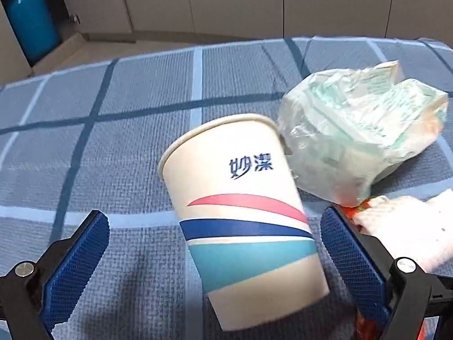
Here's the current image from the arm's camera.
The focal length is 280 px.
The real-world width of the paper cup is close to 0.053 metres.
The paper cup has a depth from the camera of 0.106 metres.
